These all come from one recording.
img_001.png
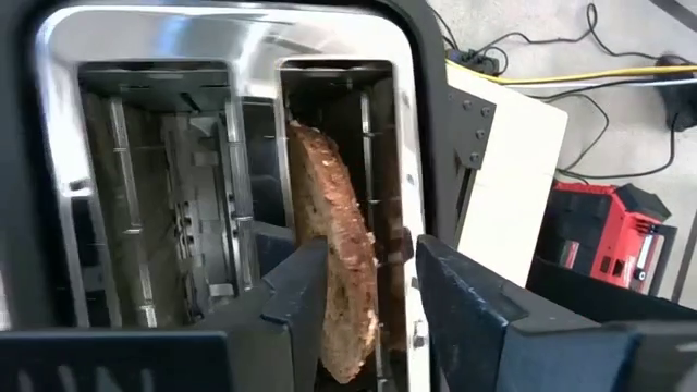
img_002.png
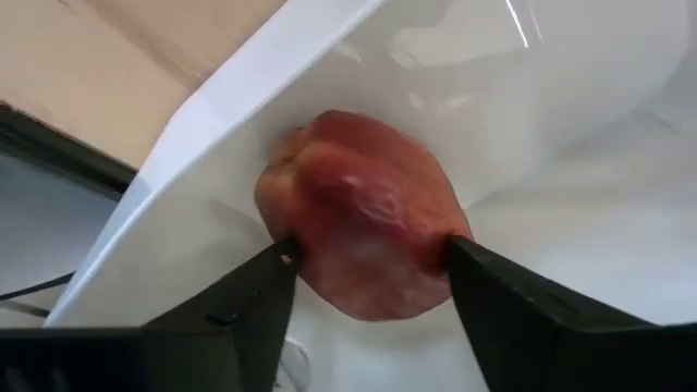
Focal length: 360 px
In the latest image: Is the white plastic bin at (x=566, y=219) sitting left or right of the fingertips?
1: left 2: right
2
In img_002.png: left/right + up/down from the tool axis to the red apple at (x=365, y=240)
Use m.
left by 0.006 m, then up by 0.009 m
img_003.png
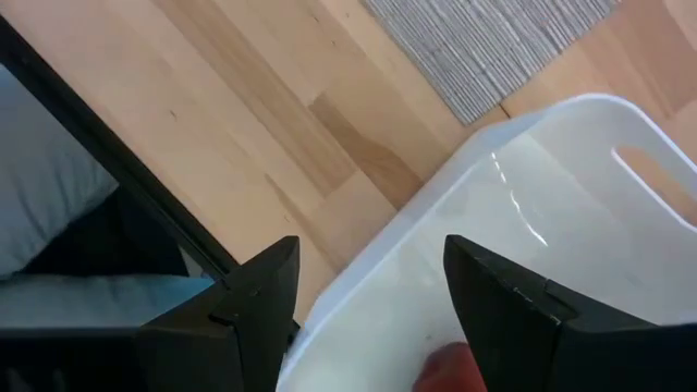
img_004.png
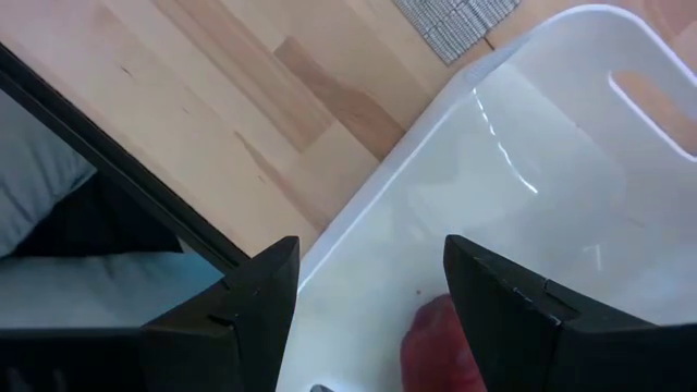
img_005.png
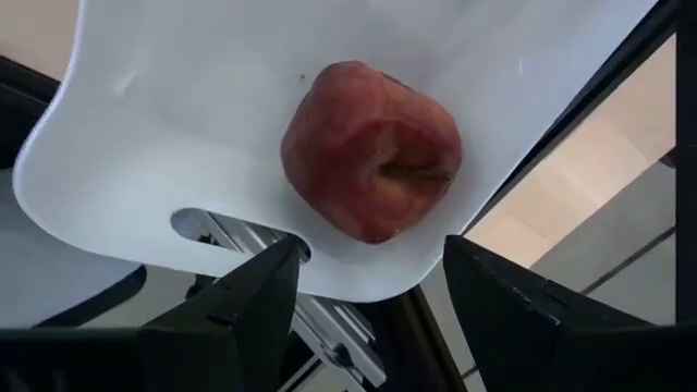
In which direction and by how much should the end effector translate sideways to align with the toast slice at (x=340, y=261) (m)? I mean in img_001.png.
left by 0.013 m
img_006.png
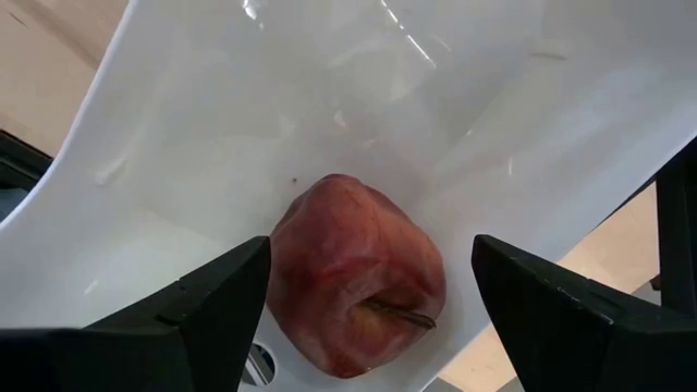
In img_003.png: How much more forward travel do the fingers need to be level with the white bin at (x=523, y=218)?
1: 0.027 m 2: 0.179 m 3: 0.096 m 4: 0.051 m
3
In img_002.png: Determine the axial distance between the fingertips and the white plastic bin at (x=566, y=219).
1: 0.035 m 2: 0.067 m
1
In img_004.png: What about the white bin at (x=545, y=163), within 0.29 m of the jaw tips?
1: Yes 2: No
1
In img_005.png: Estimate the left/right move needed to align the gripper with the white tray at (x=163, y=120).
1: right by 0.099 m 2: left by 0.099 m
2
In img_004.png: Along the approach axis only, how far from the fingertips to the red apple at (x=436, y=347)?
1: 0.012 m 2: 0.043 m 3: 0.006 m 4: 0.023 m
2
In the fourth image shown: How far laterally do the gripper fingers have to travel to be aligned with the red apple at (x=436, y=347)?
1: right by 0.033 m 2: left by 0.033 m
1
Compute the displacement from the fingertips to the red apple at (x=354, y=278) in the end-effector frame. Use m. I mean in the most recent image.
left by 0.008 m, then down by 0.007 m, then back by 0.001 m
